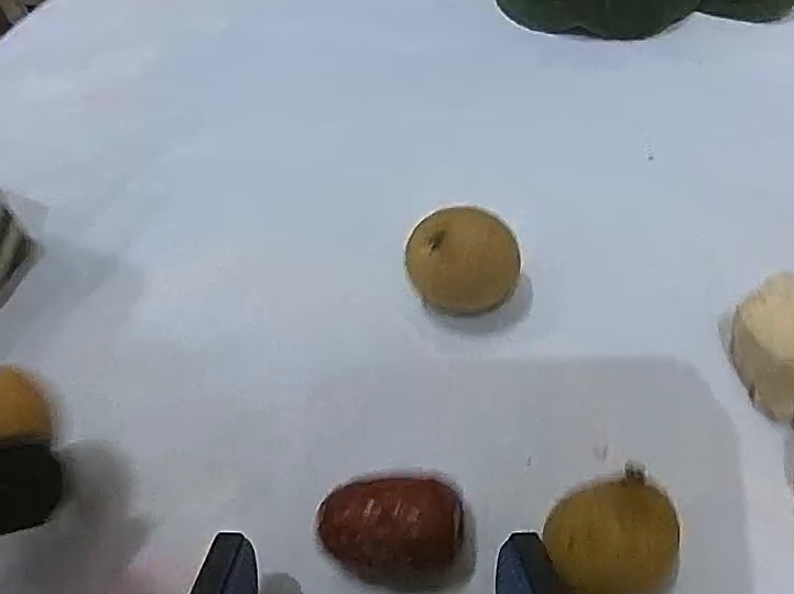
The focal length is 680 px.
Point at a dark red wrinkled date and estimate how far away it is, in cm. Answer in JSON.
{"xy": [380, 521], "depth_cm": 11.9}
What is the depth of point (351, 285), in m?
0.167
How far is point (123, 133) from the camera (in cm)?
22.5
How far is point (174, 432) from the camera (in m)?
0.156
